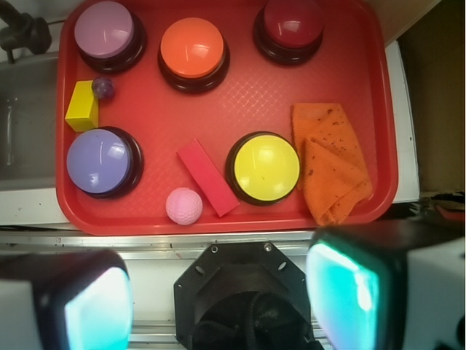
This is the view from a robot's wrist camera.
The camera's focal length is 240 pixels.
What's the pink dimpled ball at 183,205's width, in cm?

4.0 cm

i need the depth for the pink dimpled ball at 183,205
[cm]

25.7 cm

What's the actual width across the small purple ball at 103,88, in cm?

2.4 cm

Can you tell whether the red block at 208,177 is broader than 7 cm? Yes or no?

no

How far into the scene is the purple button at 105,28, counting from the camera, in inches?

10.6 in

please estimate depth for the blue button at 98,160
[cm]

25.5 cm

